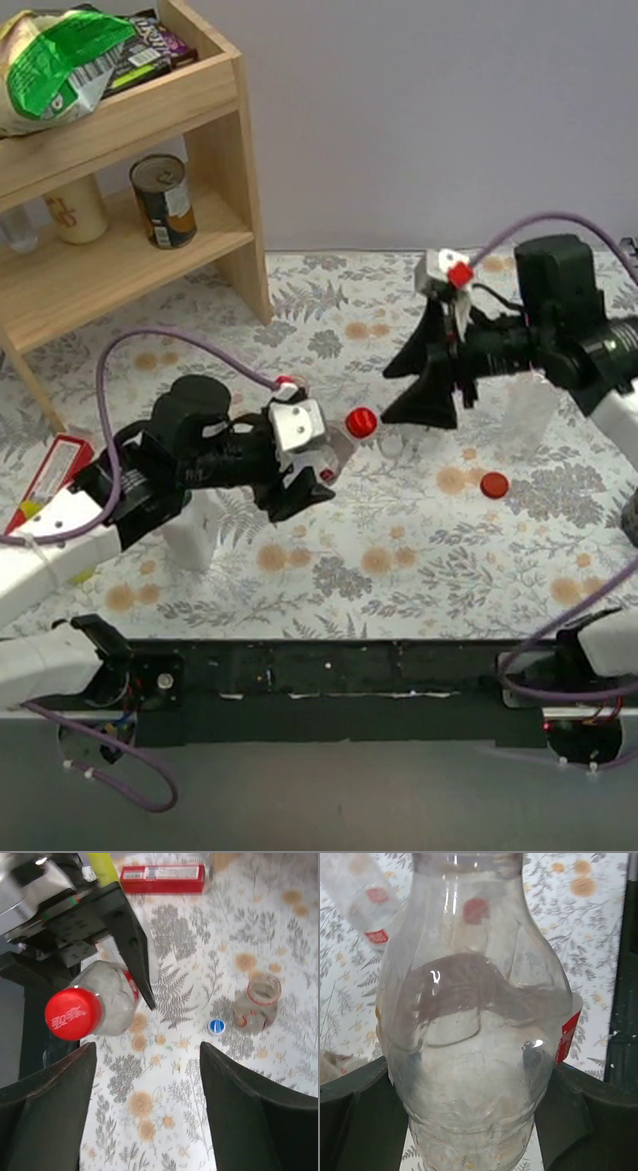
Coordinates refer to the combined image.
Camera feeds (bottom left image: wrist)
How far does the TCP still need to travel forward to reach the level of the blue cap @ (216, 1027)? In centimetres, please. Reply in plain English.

For the fingertips to be even with the blue cap @ (216, 1027), the arm must advance 19.1 cm.

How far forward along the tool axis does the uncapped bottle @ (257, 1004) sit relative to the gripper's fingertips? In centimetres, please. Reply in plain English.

Projected onto the approach axis, the distance from the fingertips to the uncapped bottle @ (257, 1004) comes to 14.6 cm.

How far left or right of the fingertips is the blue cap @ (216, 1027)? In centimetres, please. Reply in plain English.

Taken left-right from the claw, the blue cap @ (216, 1027) is located 11.4 cm to the right.

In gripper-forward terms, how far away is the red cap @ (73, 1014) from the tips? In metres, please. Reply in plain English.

Along the gripper's pointing direction, the red cap @ (73, 1014) lies ahead of the fingertips by 0.011 m.

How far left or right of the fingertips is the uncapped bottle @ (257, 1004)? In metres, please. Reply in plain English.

The left/right gap between the gripper fingers and the uncapped bottle @ (257, 1004) measures 0.140 m to the right.

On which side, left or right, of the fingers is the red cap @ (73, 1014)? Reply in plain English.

To grasp the red cap @ (73, 1014), the jaws have to slide left.

